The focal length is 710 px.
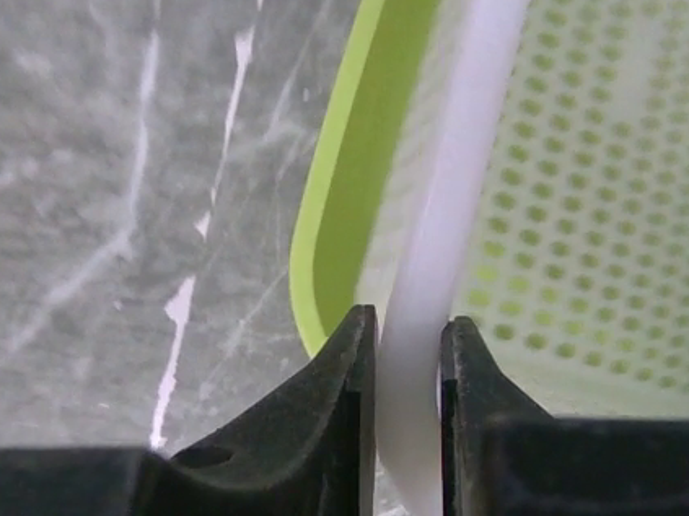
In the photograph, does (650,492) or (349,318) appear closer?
(650,492)

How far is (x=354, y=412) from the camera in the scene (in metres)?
0.096

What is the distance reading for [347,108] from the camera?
236 mm

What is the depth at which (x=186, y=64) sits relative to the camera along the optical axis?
0.334 metres

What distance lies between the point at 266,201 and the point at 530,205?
0.134 metres

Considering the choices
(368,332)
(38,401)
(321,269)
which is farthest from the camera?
(38,401)

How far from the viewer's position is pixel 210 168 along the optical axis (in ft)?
1.092

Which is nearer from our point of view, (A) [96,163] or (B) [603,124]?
(B) [603,124]

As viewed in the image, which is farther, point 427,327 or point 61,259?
point 61,259

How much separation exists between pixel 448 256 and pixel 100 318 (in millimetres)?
228

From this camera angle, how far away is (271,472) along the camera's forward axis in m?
0.067

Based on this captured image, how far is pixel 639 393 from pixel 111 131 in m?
0.253

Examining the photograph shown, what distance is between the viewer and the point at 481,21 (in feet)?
0.478

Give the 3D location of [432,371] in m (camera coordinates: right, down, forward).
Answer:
(0.017, 0.022, 0.137)

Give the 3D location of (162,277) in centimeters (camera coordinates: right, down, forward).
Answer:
(-8.0, 0.9, 33.1)

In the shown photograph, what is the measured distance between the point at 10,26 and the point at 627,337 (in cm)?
29.8

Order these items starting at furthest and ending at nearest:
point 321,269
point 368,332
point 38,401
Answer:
point 38,401, point 321,269, point 368,332

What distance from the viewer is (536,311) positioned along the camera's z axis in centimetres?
24.9

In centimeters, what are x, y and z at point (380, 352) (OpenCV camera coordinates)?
(0.7, 1.8, 13.9)

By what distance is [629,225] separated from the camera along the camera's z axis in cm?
25.9

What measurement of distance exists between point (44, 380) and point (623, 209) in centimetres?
25.6

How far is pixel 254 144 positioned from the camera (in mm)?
334

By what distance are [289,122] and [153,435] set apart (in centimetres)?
15.3
